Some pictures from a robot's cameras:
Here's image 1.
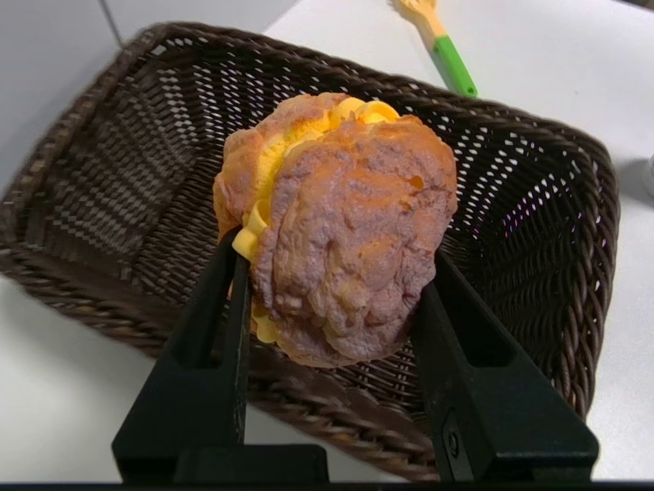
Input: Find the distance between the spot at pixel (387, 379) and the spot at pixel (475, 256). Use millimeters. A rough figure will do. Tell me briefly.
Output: Approximately 116 mm.
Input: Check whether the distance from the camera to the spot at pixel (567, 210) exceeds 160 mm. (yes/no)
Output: Yes.
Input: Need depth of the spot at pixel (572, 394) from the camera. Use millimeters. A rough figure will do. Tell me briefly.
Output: 207 mm.
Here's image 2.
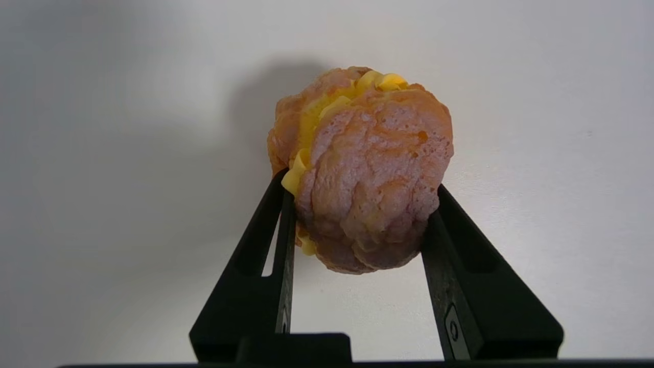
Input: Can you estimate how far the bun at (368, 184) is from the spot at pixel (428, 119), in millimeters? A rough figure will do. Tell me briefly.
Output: Roughly 26 mm in a straight line.
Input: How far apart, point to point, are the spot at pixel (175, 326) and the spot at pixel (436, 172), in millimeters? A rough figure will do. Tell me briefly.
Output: Straight line: 158 mm.
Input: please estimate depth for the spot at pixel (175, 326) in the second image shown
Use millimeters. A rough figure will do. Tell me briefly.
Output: Looks like 174 mm.
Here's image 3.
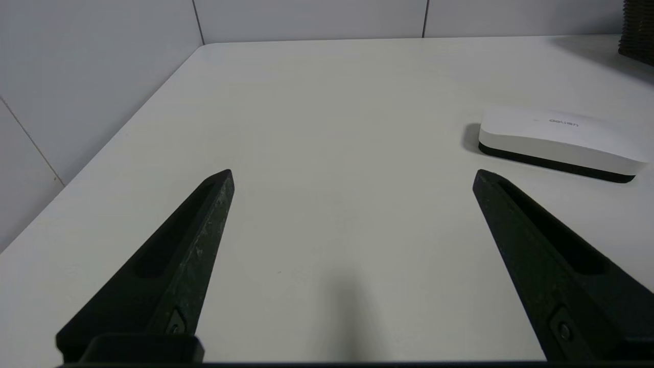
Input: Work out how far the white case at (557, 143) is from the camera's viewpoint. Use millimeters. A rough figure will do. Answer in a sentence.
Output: That's 269 mm.
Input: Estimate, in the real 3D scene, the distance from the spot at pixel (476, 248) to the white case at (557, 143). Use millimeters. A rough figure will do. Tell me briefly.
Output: Straight line: 124 mm.
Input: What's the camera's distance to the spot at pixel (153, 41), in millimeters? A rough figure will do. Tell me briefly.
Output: Around 444 mm.
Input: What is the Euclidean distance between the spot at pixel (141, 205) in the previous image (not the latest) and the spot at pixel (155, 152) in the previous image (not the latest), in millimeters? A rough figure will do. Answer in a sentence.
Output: The distance is about 28 mm.
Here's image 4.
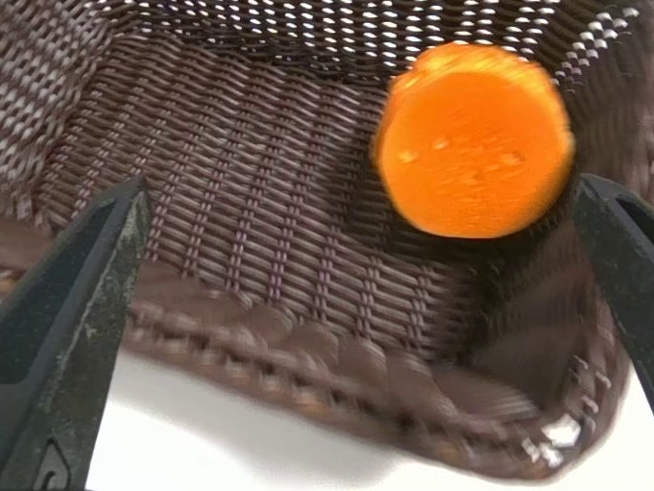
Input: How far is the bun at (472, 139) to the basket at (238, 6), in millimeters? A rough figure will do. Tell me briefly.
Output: ~144 mm
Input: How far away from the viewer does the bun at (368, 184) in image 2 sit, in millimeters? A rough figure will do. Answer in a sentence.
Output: I'd say 94 mm.
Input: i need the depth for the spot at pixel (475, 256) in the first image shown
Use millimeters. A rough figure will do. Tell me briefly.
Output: Around 338 mm.
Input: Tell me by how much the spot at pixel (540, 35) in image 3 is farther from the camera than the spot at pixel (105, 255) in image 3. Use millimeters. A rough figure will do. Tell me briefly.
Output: 339 mm, approximately.
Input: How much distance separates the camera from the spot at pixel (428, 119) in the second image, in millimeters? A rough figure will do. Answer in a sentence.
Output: Its depth is about 95 mm.
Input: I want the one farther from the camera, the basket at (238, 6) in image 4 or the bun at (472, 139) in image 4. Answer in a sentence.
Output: The basket lies farther out.
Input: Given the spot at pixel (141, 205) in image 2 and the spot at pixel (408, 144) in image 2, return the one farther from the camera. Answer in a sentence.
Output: The spot at pixel (141, 205) in image 2 is the farther one.
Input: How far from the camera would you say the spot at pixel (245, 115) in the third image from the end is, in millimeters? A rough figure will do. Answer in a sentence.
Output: It's roughly 164 mm from the lens.
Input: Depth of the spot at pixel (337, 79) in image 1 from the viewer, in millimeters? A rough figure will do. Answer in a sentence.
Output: The camera is 282 mm from the spot at pixel (337, 79) in image 1.
